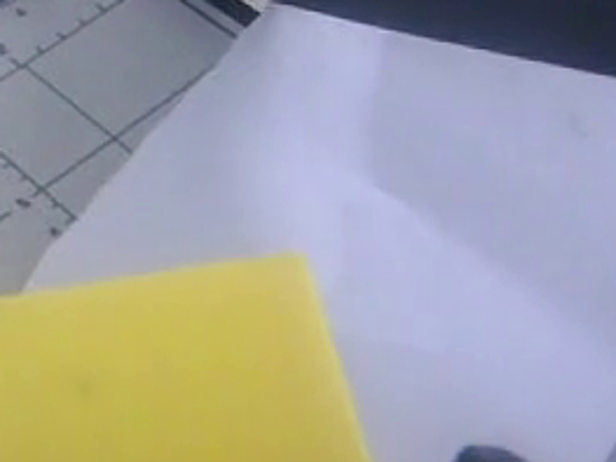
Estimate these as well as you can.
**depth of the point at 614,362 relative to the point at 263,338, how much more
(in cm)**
6.8

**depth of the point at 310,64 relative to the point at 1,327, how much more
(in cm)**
11.3

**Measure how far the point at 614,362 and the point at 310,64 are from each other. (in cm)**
9.0

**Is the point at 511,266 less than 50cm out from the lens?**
yes

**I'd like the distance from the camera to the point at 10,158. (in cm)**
23.1

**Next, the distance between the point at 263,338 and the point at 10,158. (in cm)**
11.2

